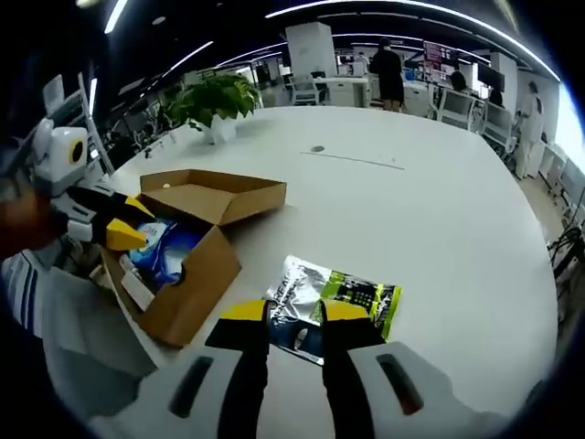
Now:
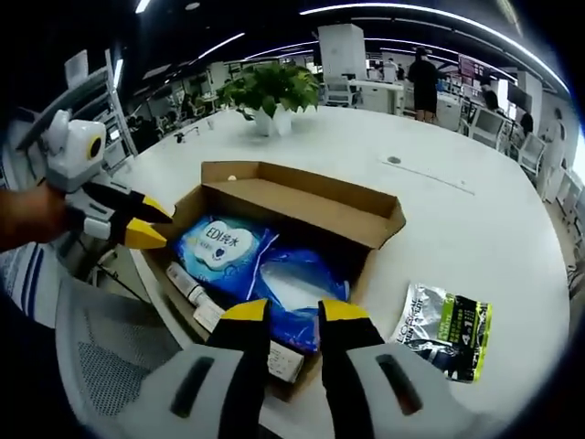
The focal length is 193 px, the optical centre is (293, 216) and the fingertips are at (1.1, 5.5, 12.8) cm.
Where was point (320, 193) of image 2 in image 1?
[227, 189]
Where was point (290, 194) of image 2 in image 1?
[202, 193]
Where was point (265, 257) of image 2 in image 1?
[166, 241]
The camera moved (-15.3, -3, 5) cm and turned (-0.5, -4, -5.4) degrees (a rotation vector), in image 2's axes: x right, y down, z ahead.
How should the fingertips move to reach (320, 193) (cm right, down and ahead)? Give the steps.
Same point in image 1: (227, 189)
Lens distortion: small
With the camera's turn undone = (227, 189) rotated by (0.5, 4, 5.4) degrees = (244, 183)
Shift in x = 244 - 320 = -76 px
Pixels from centre = 244 - 293 = -49 px
Depth = (focal length * move right - pixels from centre * move ahead) / shift = (193 * (-15.3) - (-49) * 5) / (-76) = (-2952.9 - (-245)) / (-76) = -2707.9 / (-76) = 35.6 cm
Right of the camera ≈ 5.1 cm
Down from the camera ≈ -4.3 cm
Offset = (right, down, depth) - fingertips = (5.1, -4.3, 35.6) - (1.1, 5.5, 12.8) = (4.0, -9.8, 22.8) cm
Would the fingertips close on that exact spot? no
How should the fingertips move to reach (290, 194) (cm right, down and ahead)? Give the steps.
Same point in image 1: (202, 193)
Lens distortion: too large to triangulate
Depth by eye ≈ 33.4 cm
Right of the camera = (x - centre x) * depth / focal length = (290 - 293) * 33.4 / 193 = -0.5 cm
Down from the camera = (y - centre y) * depth / focal length = (194 - 216) * 33.4 / 193 = -3.8 cm
Offset = (right, down, depth) - fingertips = (-0.5, -3.8, 33.4) - (1.1, 5.5, 12.8) = (-1.6, -9.3, 20.6) cm
Would the fingertips close on that exact spot? no
